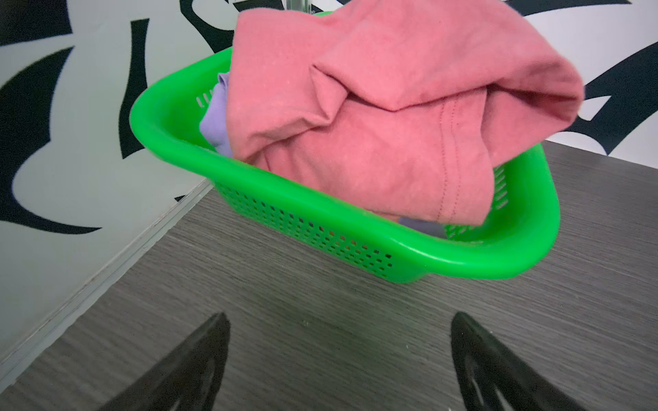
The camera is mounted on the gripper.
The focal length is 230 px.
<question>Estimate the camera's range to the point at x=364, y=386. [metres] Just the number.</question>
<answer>0.141</answer>
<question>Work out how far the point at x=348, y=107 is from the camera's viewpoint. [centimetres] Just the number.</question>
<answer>14.6</answer>
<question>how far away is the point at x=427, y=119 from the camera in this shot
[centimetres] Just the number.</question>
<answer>13.9</answer>
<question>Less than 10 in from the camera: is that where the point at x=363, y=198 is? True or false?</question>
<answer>True</answer>
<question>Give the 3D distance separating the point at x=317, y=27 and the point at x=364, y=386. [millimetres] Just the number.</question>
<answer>235</answer>
